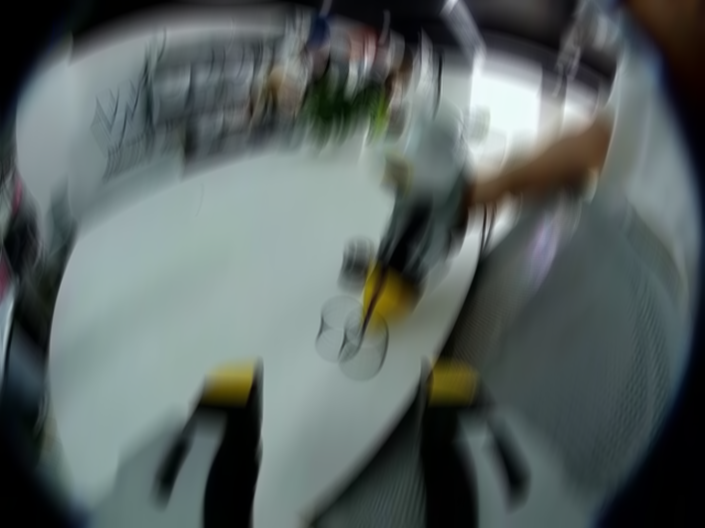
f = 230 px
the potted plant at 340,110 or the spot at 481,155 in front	The potted plant at 340,110.
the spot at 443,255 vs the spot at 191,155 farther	The spot at 191,155.
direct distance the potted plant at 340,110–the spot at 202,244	0.729 meters.
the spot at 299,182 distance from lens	0.541 meters.
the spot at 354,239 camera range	0.344 meters.
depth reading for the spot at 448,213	0.181 meters.
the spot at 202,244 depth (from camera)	0.333 meters.
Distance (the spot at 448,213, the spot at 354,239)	0.180 meters.
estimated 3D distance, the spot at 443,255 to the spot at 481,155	1.332 meters.
